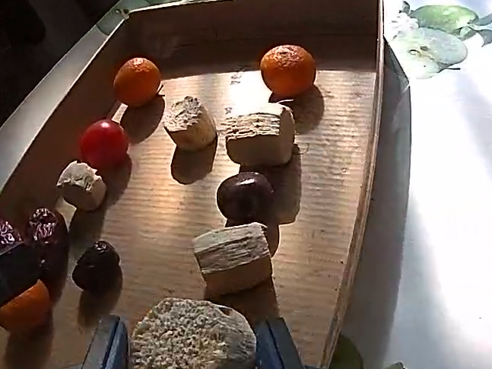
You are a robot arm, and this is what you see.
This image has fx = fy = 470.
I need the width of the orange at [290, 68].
The real-world width of the orange at [290, 68] is close to 0.032 meters.
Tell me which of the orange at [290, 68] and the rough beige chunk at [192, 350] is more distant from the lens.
Between the orange at [290, 68] and the rough beige chunk at [192, 350], the more distant from the lens is the orange.
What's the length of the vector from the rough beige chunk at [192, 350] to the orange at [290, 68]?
The vector from the rough beige chunk at [192, 350] to the orange at [290, 68] has a length of 0.193 meters.
